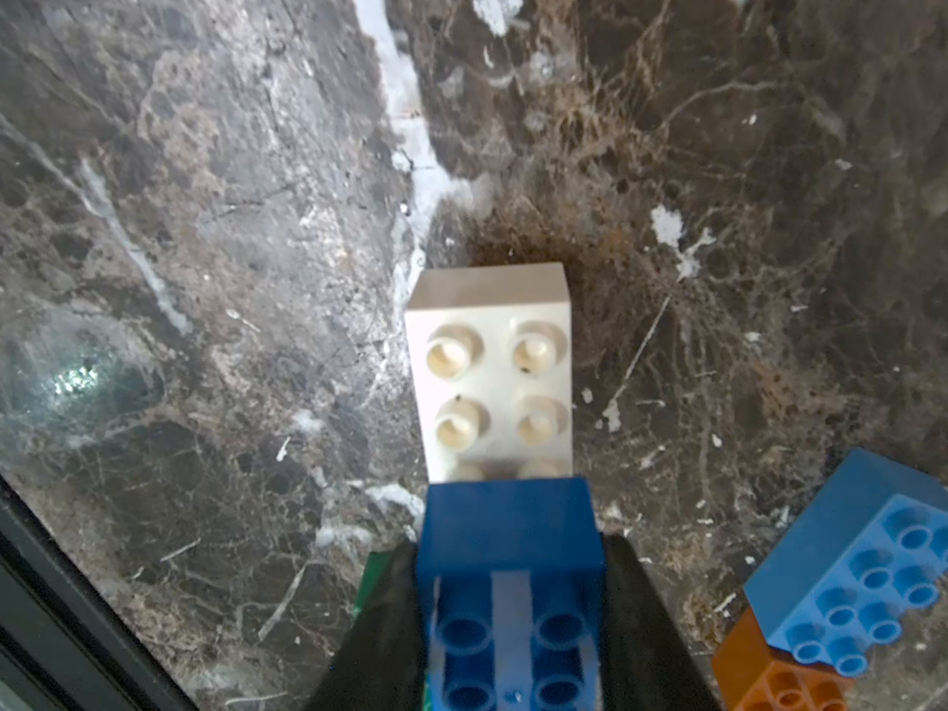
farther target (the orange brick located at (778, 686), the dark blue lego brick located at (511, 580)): orange brick
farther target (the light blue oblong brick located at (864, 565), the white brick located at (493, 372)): light blue oblong brick
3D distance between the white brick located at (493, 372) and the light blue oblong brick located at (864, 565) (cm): 12.9
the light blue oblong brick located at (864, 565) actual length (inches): 2.6
